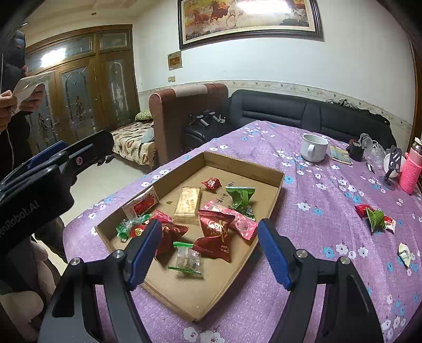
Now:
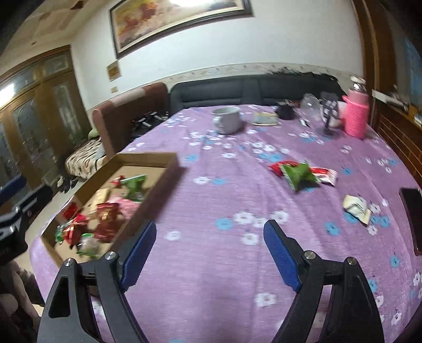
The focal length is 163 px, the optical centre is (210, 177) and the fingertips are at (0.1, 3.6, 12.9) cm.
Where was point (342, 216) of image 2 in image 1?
[396, 259]
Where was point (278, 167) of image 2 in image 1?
[363, 210]
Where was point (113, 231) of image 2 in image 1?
[226, 248]
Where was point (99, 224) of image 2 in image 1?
[208, 236]
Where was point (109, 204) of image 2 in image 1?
[222, 214]
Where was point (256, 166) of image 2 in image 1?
[345, 204]
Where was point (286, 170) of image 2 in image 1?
[369, 214]
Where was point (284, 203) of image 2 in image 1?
[366, 241]
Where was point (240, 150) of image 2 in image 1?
[330, 184]
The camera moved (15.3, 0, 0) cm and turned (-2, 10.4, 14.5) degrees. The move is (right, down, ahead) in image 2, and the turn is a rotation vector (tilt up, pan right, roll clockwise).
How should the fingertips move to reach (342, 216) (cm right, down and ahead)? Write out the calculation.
Match in image 1: (396, 259)
Lens distortion: too large to triangulate
Depth ≈ 17.7 cm
Right of the camera ≈ 19.8 cm
Down from the camera ≈ 5.9 cm
From the fingertips = (right, down, depth) - fingertips = (19.8, 5.9, 17.7) - (0.1, 3.6, 12.9) = (19.7, 2.3, 4.8) cm
Between the fingers? no
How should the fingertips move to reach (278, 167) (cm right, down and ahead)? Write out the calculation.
Match in image 1: (363, 210)
Lens distortion: too large to triangulate
Depth ≈ 27.1 cm
Right of the camera ≈ 12.1 cm
Down from the camera ≈ -1.7 cm
From the fingertips = (right, down, depth) - fingertips = (12.1, -1.7, 27.1) - (0.1, 3.6, 12.9) = (12.0, -5.3, 14.2) cm
Between the fingers? no
